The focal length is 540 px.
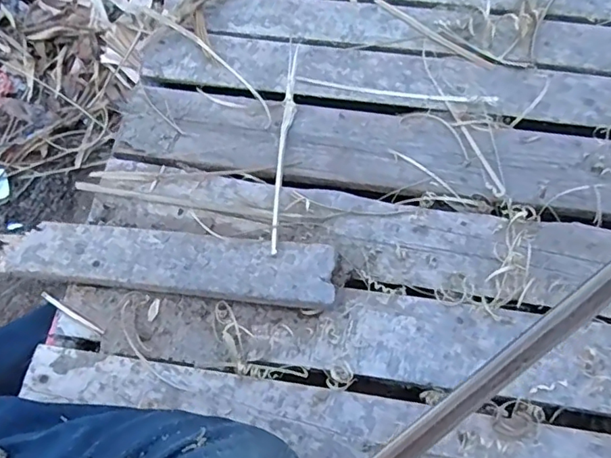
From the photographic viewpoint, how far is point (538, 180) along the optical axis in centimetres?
53.7

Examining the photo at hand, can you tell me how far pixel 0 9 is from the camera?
99.7 cm

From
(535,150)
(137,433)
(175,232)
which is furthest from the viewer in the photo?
(535,150)

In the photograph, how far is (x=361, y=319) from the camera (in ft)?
1.525

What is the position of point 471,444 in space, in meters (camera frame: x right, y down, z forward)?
(0.125, 0.164, 0.416)

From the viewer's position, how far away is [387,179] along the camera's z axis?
537 millimetres

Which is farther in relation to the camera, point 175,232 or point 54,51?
point 54,51

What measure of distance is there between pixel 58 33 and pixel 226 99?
0.614 metres

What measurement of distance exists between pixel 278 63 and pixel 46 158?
1.649 feet

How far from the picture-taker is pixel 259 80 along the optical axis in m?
0.589

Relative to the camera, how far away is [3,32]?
970mm

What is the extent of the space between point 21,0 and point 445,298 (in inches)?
39.74

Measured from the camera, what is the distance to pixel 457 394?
10.57 inches

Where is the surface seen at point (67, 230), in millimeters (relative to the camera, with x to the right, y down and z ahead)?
(-217, 2, 478)

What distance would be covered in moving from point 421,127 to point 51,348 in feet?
1.345

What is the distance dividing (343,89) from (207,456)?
0.423 metres

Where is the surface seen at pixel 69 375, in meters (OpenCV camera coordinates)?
(-0.191, 0.120, 0.426)

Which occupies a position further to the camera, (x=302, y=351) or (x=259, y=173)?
(x=259, y=173)

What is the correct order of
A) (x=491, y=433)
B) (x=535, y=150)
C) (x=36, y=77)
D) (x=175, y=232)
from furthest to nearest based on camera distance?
(x=36, y=77), (x=535, y=150), (x=175, y=232), (x=491, y=433)

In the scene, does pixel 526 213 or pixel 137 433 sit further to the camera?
pixel 526 213

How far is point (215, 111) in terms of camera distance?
1.852 ft

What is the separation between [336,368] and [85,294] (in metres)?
0.224

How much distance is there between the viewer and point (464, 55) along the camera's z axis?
0.621 metres
